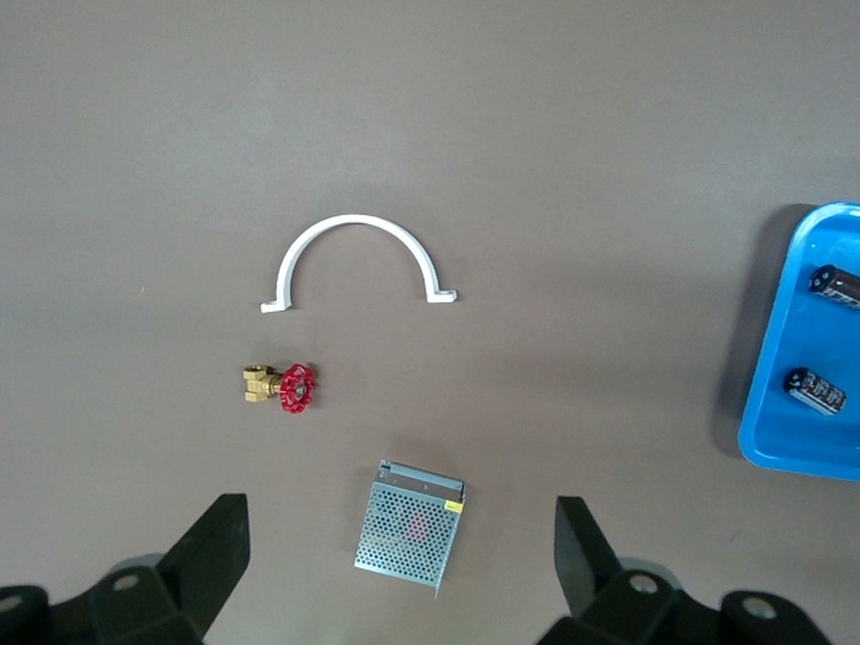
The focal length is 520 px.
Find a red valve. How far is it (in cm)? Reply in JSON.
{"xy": [297, 386], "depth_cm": 53.7}
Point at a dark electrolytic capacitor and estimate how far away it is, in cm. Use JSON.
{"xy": [804, 383], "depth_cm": 50.1}
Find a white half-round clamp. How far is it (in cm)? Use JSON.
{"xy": [285, 276], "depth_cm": 52.3}
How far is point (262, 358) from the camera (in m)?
0.57
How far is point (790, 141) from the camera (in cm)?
48.2
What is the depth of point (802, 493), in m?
0.56
